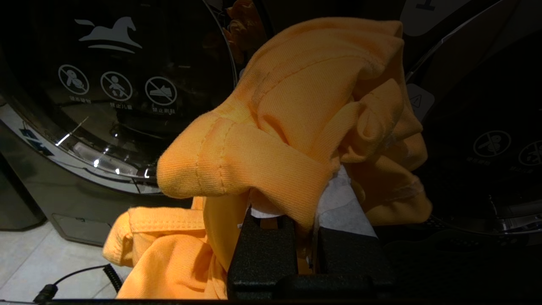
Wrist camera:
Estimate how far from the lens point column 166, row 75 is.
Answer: 45.7 cm
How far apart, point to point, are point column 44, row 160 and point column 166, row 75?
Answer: 37.1 cm
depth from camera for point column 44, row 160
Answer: 59.1 cm
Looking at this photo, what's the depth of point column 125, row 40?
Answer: 42.6 cm
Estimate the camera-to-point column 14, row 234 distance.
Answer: 82.9 cm
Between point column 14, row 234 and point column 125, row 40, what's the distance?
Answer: 80.0 cm
